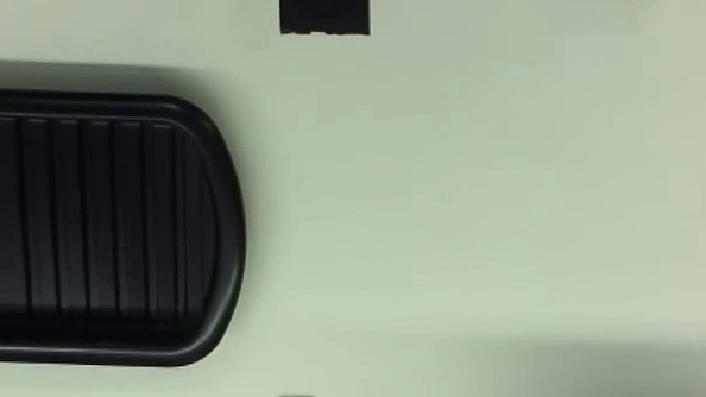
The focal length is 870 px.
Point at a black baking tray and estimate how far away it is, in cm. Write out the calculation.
Pixel: (12, 219)
Edges: (5, 359), (16, 92)
Size in pixels = sqrt((16 - 5)**2 + (359 - 92)**2) = 267 px
Real size ~ 15.1 cm
Depth = focal length * real size / size in pixels = 870 * 15.1 / 267 = 49.2 cm
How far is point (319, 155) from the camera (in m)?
0.500
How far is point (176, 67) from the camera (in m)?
0.487
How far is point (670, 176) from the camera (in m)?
0.501
